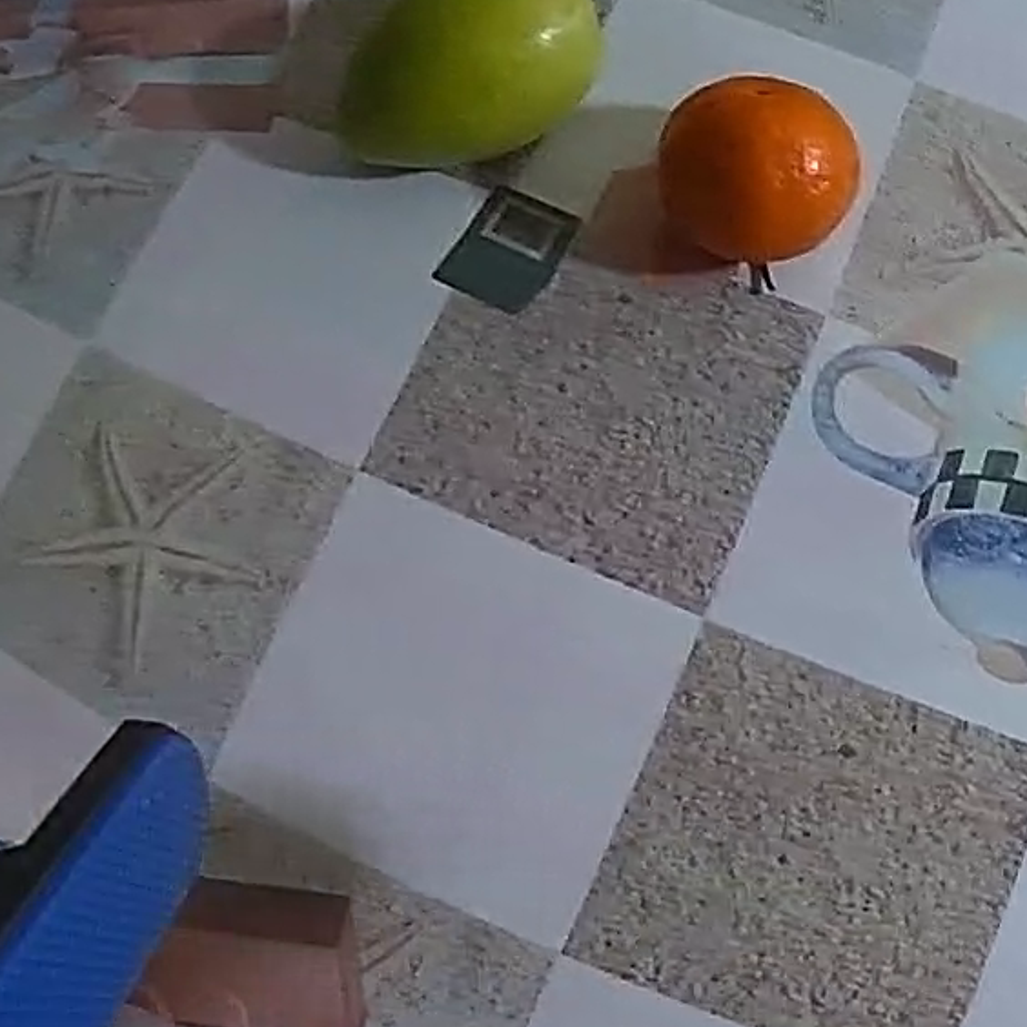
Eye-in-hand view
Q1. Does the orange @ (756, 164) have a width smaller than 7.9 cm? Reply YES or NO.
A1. YES

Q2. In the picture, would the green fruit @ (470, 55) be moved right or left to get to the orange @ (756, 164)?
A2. right

